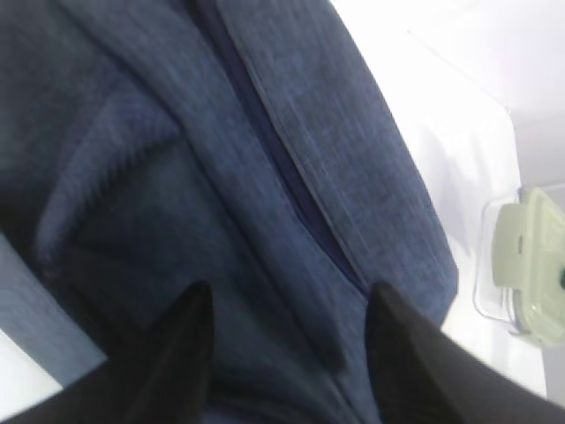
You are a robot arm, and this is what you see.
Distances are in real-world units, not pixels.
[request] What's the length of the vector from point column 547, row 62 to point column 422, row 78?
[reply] 22.1 cm
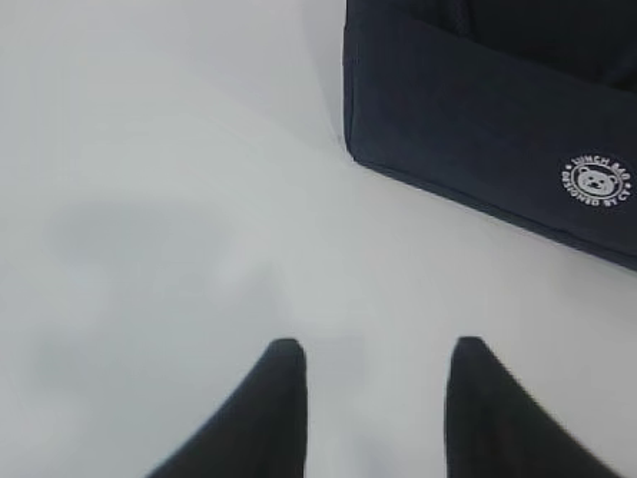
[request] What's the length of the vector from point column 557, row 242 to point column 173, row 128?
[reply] 23.3 cm
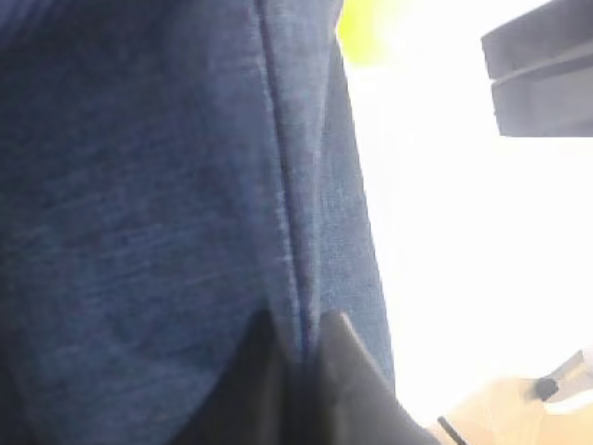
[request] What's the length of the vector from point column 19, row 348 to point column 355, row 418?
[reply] 5.7 cm
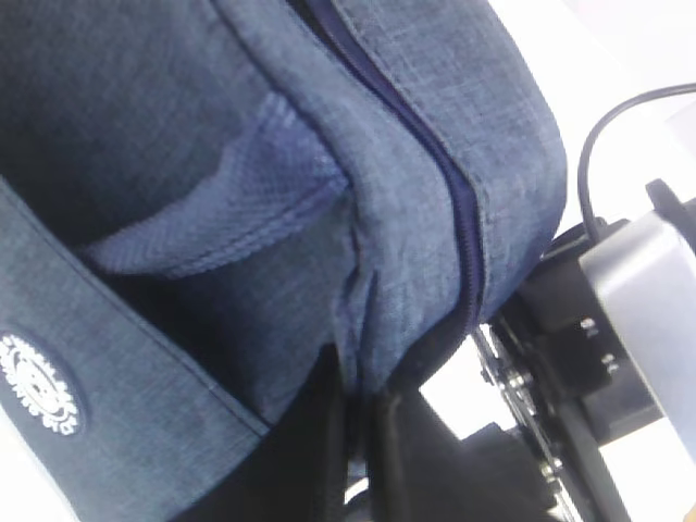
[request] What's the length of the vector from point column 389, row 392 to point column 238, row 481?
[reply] 3.3 cm
